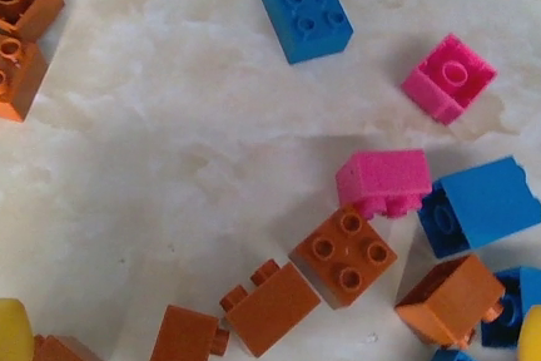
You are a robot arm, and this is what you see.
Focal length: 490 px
Q: Relative to the long blue brick near column 308, row 18, is the pink brick near column 450, row 78 on the left or the right in the image?
[A] right [B] left
A: A
Q: Does the pink brick near column 450, row 78 have a width smaller than 16 millimetres?
[A] Yes [B] No
A: B
Q: Compared to the pink brick near column 450, row 78, which way vertically is the long blue brick near column 308, row 18 in the image, down or up?
[A] up [B] down
A: A
